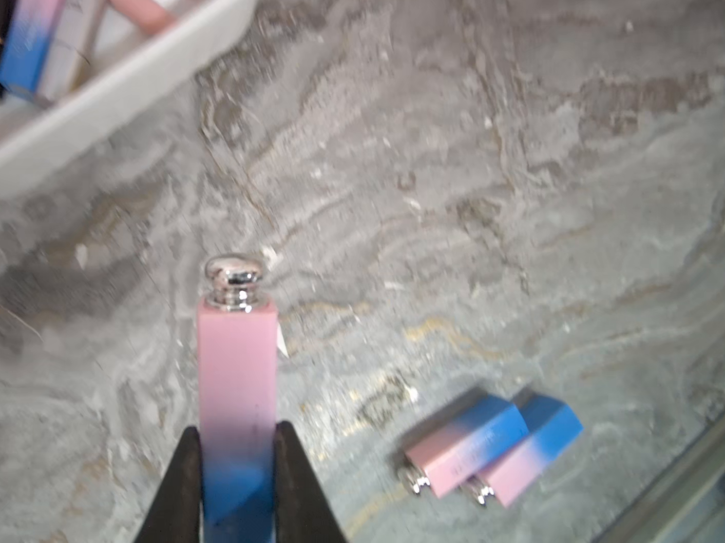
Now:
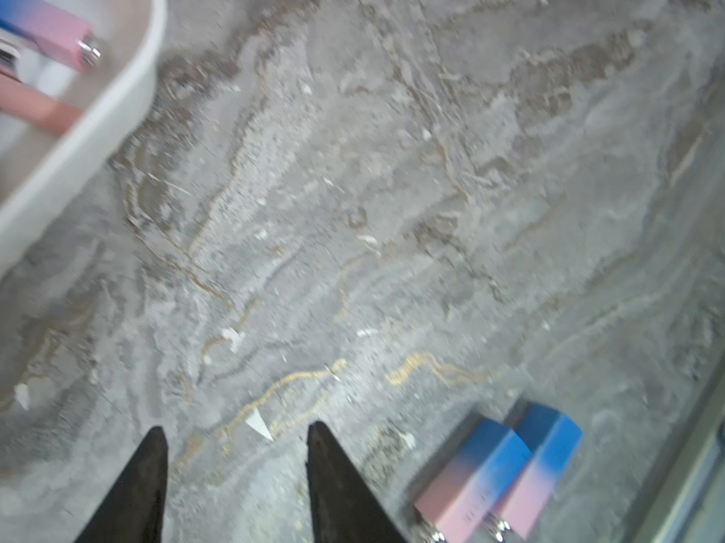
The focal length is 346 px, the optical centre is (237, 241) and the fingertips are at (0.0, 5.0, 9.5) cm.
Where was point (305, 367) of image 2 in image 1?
[330, 301]
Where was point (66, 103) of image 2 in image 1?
[171, 14]
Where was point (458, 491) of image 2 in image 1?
[451, 446]
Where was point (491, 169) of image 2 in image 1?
[543, 170]
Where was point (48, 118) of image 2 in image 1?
[152, 23]
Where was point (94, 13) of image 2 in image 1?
out of view
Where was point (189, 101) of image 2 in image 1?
[275, 41]
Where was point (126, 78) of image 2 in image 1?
out of view
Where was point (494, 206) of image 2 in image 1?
[539, 205]
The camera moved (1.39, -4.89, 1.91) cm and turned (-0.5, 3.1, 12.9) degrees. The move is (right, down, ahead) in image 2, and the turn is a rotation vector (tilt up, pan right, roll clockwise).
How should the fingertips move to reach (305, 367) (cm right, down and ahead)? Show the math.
Match in image 1: (330, 301)
Lens distortion: small
With the camera's turn undone = (330, 301) rotated by (0.5, -3.1, -12.9) degrees = (321, 277)
Parallax in y = 277 - 367 = -90 px
Pixels from centre = 277 - 241 = 36 px
Depth = (focal length * move down - pixels from centre * move ahead) / parallax = (346 * (-4.89) - 36 * 1.91) / (-90) = (-1691.94 - 68.76) / (-90) = -1760.7 / (-90) = 19.6 cm
Right of the camera ≈ 3.9 cm
Down from the camera ≈ 6.7 cm
From the fingertips = (right, down, depth) - fingertips = (3.9, 6.7, 19.6) - (0.0, 5.0, 9.5) = (3.9, 1.7, 10.1) cm
Between the fingers? no
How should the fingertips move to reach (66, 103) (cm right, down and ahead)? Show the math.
Match in image 1: (171, 14)
Lens distortion: small, but non-square pixels can throw off triangulation
Estimated depth ≈ 19.3 cm
Right of the camera ≈ -9.5 cm
Down from the camera ≈ -7.2 cm
From the fingertips = (right, down, depth) - fingertips = (-9.5, -7.2, 19.3) - (0.0, 5.0, 9.5) = (-9.5, -12.2, 9.8) cm
Between the fingers? no
